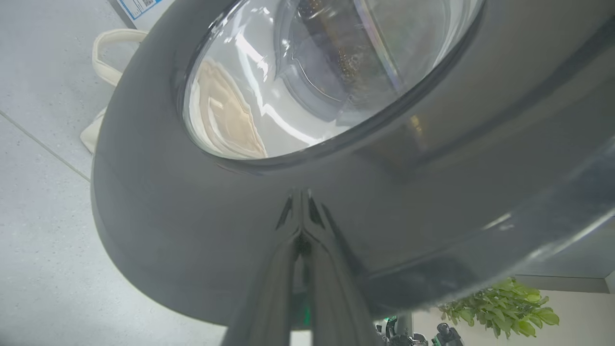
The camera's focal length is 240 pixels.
What's the camera's distance to pixel (89, 230)?
Options: 5.0 inches | 19.1 inches | 9.8 inches | 37.2 inches
Answer:
19.1 inches
